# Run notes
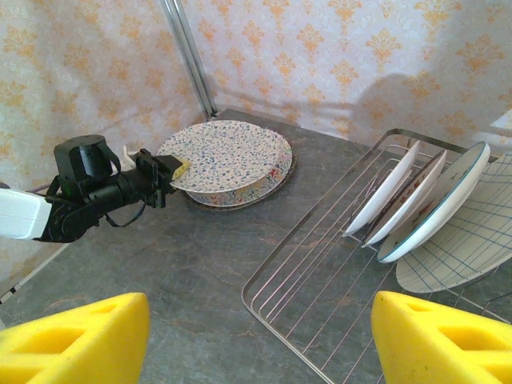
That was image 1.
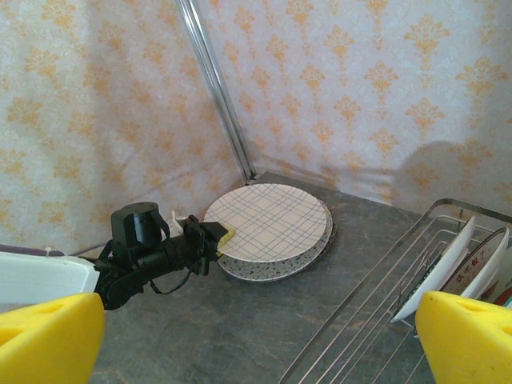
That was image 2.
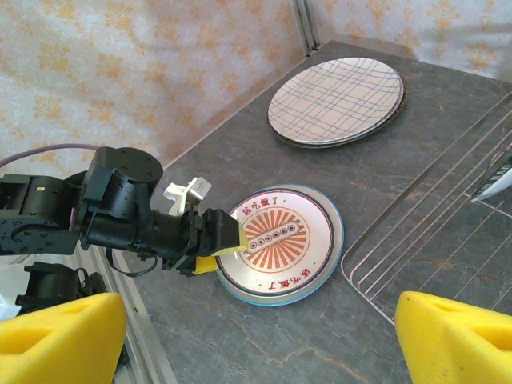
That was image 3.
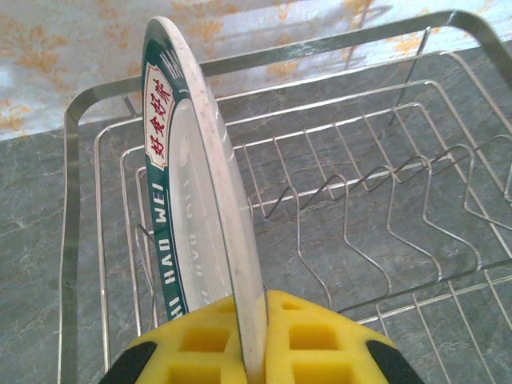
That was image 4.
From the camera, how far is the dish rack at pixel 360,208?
Approx. 28.9 cm

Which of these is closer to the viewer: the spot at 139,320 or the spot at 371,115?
The spot at 139,320

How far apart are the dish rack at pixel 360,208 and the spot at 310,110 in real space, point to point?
Approx. 11.8 cm

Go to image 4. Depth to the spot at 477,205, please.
Approx. 28.7 cm

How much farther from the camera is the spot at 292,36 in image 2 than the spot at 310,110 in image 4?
26.2 cm

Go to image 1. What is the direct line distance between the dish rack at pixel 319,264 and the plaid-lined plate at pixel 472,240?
Approx. 22.9 cm

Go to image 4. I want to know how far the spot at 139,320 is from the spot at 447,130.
Approx. 34.5 cm

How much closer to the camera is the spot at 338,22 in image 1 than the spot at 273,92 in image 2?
17.2 cm

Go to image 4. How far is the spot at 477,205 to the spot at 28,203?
Approx. 42.6 cm

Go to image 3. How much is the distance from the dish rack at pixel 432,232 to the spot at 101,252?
Approx. 58.8 cm

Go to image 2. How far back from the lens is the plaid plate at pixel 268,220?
Approx. 65.6 cm

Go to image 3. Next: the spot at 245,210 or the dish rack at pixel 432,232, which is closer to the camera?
The dish rack at pixel 432,232

